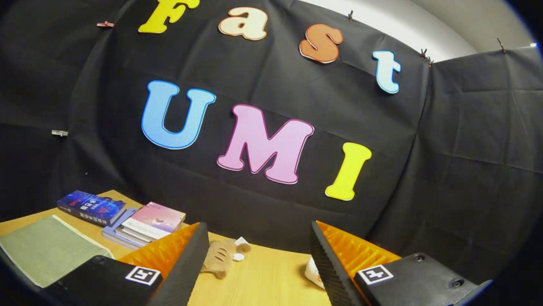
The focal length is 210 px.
Q: Depth of the point at (234,157) from the viewer?
A: 34.5 inches.
Q: The small tan toy near (221,257) and the point at (291,101): which one is nearer to the camera?
A: The small tan toy near (221,257).
Q: From where this photo was taken, how far away is the point at (416,157)?
A: 37.2 inches.
Q: how far away is the point at (397,237) from the camera in this shot
A: 35.1 inches.
Q: The point at (158,81) is how far from the camera?
A: 32.6 inches.
Q: Please tell me the depth of the point at (403,189) as seen from the camera.
A: 37.2 inches.
Q: What's the length of the vector from the point at (291,242) to the small tan toy near (221,257)?
A: 18.1 inches.
Q: Let me check the distance from the point at (403,189) to the point at (234,157).
A: 35.7 inches.
